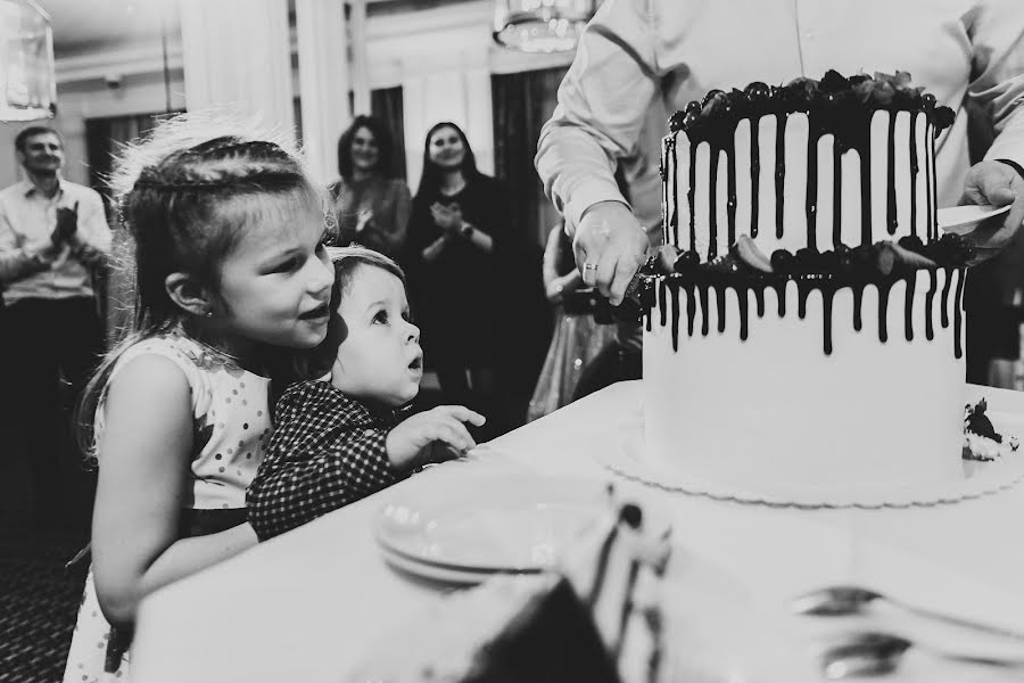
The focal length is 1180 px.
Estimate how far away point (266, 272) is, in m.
1.08
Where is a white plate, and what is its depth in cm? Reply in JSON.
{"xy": [490, 520], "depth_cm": 75.6}
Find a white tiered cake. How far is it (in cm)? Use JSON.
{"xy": [811, 311], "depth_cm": 95.4}
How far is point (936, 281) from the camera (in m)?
0.96
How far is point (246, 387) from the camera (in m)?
1.10
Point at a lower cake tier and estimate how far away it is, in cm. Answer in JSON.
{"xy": [807, 383], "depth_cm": 95.5}
